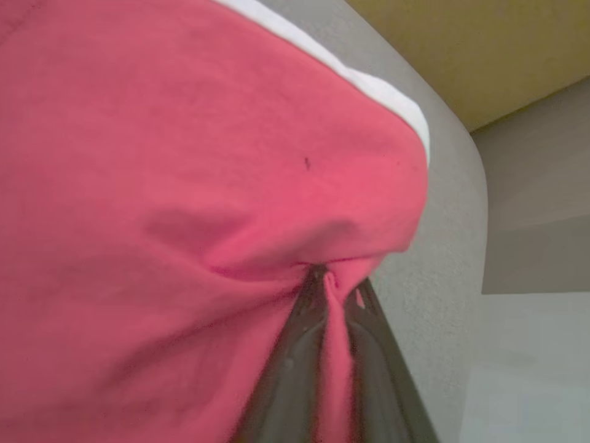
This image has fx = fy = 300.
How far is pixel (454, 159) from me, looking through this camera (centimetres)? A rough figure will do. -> 35 centimetres
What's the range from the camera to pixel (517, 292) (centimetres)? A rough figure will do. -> 51 centimetres
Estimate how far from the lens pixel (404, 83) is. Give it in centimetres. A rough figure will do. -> 33 centimetres
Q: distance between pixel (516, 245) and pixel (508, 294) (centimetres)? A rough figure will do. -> 21 centimetres
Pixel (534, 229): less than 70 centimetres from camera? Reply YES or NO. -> YES
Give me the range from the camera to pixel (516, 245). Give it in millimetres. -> 372 millimetres
